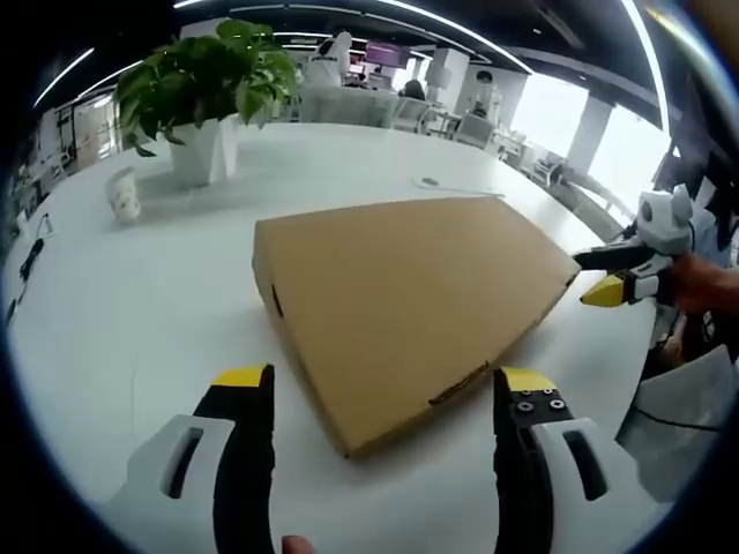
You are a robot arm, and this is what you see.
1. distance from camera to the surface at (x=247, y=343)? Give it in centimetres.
about 18.1 centimetres
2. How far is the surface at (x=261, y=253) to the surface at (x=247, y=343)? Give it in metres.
about 0.086 metres
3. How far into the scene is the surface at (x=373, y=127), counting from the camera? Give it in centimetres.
about 92.8 centimetres
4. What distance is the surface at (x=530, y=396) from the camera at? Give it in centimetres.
about 7.9 centimetres
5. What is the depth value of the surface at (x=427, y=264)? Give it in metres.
about 0.165 metres
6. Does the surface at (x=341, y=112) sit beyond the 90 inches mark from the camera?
no
